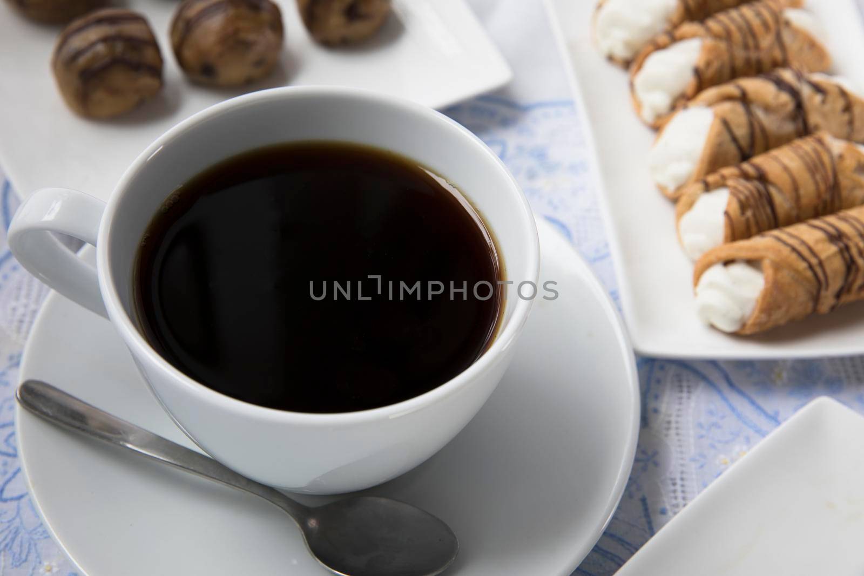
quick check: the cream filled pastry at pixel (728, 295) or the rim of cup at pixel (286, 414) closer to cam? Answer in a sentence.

When the cream filled pastry at pixel (728, 295) and the rim of cup at pixel (286, 414) are compared by distance to the camera, the closer is the rim of cup.

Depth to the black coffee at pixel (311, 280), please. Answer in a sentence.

The distance between the lens and the black coffee at pixel (311, 280) is 0.286 metres.

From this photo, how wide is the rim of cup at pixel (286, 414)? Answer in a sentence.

The rim of cup at pixel (286, 414) is roughly 0.091 metres across.

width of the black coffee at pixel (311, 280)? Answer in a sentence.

To fit around the black coffee at pixel (311, 280), the fingers should spread 0.085 metres.

